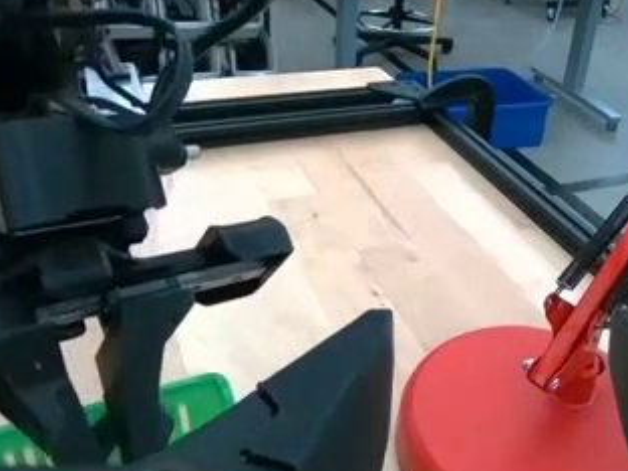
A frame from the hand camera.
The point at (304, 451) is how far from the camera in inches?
~2.5 inches

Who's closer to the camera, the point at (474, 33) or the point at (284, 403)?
The point at (284, 403)

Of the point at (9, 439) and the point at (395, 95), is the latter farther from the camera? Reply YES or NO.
YES

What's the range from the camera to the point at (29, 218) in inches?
~8.5 inches

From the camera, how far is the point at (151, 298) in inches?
~10.4 inches

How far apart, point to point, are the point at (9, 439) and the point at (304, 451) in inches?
~10.9 inches

